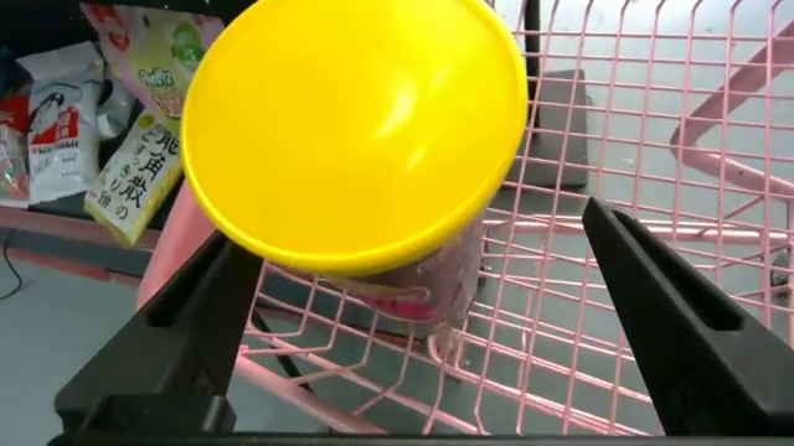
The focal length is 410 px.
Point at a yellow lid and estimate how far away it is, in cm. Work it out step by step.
Position in the image: (354, 122)
Edge pixels: (181, 137), (520, 137)
Span in the image = 520 - 181 = 339 px
Physical span ~ 6.9 cm
Depth = focal length * physical span / span in the image = 410 * 6.9 / 339 = 8.3 cm
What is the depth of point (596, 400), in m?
0.73
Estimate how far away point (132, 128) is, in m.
0.57
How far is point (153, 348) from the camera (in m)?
0.07
